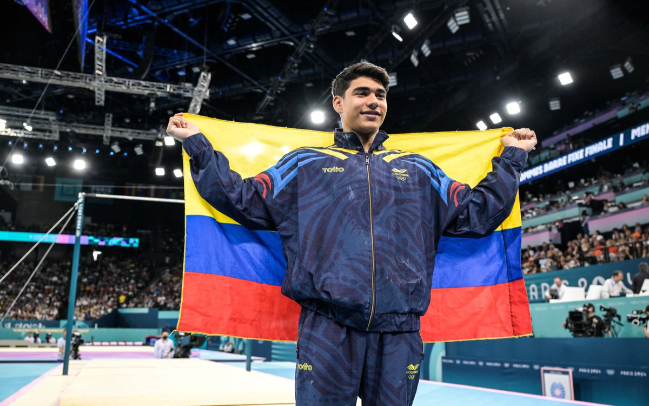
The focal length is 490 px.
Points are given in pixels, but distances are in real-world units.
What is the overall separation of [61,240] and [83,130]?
36.5 feet

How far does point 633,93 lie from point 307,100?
1002 cm

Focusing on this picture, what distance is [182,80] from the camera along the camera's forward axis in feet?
55.7

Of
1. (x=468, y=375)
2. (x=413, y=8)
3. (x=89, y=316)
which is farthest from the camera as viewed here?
(x=89, y=316)

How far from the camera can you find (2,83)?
1599 centimetres

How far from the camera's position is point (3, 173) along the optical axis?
2320 cm

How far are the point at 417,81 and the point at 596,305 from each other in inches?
346

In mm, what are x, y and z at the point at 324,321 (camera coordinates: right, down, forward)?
(1, 427, 1772)

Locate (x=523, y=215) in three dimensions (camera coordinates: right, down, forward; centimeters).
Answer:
(735, 47, 1816)

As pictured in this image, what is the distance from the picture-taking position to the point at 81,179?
26891 mm

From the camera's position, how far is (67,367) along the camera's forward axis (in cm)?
613

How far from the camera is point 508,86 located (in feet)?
41.7

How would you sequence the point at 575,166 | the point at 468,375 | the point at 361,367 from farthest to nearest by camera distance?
1. the point at 575,166
2. the point at 468,375
3. the point at 361,367

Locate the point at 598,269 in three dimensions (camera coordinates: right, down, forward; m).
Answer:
(5.40, 1.32, 9.66)

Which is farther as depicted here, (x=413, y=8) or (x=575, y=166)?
(x=575, y=166)

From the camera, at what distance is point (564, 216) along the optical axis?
15.4m

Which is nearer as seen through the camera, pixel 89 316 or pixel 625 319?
pixel 625 319

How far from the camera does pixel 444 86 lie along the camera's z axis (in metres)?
14.4

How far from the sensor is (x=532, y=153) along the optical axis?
60.1 ft

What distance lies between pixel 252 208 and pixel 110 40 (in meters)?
14.1

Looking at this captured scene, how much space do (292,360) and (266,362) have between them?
885 millimetres

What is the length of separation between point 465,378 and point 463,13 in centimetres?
736

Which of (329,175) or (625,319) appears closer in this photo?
(329,175)
